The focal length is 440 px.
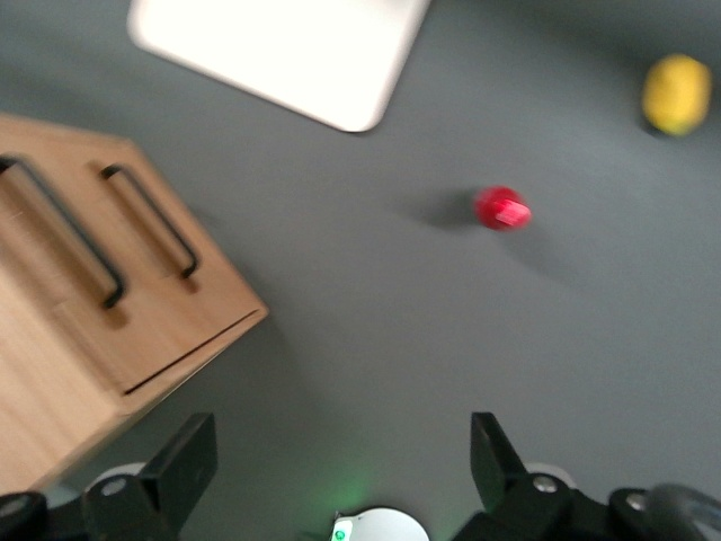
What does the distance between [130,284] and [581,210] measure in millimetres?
572

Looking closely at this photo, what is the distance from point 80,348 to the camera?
0.368m

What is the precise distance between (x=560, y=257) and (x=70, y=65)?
2.561 ft

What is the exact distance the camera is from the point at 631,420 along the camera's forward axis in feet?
2.086

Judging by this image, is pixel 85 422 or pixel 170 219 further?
pixel 170 219

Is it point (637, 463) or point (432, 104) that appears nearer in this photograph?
point (432, 104)

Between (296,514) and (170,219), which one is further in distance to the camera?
(296,514)

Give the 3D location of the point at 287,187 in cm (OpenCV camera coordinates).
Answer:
(-11.5, -12.4, 64.2)

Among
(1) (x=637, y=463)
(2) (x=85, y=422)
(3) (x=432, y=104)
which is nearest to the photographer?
(2) (x=85, y=422)

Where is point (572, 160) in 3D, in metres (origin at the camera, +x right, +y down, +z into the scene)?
(0.280, -0.150, 0.583)

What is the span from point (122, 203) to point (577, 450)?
2.397 ft

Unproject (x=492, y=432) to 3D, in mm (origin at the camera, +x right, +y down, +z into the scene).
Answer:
(36, 46, 123)

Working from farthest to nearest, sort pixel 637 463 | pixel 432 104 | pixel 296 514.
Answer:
pixel 296 514 > pixel 637 463 > pixel 432 104

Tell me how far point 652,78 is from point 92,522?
2.287 ft

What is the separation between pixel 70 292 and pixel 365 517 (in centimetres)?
57.0

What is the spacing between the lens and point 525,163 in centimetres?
59.2

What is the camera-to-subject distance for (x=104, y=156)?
0.574 m

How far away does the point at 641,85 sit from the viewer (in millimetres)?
557

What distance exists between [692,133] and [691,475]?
492 millimetres

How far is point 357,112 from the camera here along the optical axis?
609mm

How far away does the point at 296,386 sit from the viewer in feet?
2.287

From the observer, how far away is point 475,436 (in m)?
0.132

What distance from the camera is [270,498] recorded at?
742mm
